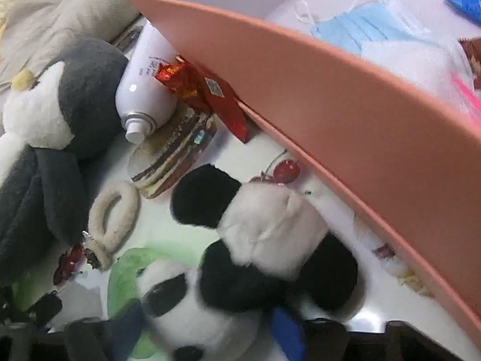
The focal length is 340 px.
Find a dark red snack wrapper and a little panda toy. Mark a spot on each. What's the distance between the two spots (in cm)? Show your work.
Dark red snack wrapper: at (188, 81), depth: about 25.3 cm
Little panda toy: at (195, 334), depth: about 12.5 cm
Gap in the image plane: about 15.8 cm
Depth gap = 25.3 - 12.5 = 12.8 cm
Straight-line distance = sqrt(gap in the image plane^2 + depth gap^2) = sqrt(15.8^2 + 12.8^2) = 20.3 cm
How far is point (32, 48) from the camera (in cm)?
60.9
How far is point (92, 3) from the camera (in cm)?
45.3
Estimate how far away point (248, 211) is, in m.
0.134
